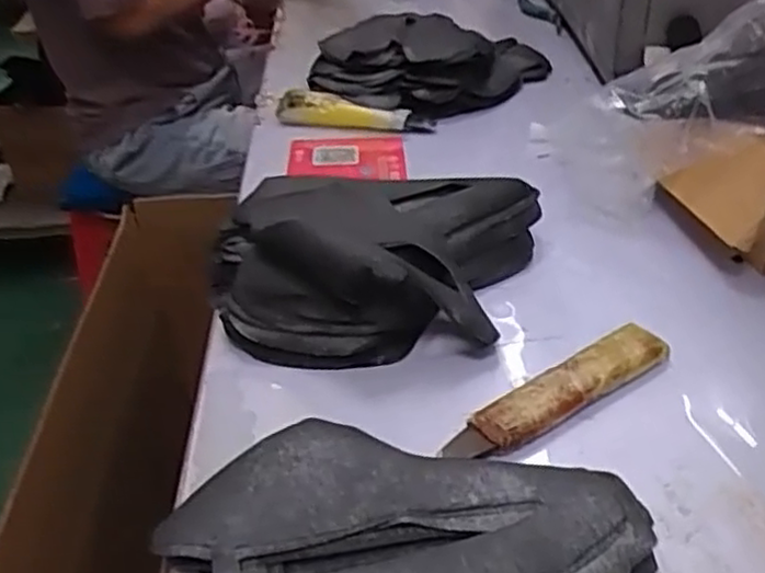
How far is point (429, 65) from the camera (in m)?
0.946
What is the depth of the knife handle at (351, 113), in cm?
87.0
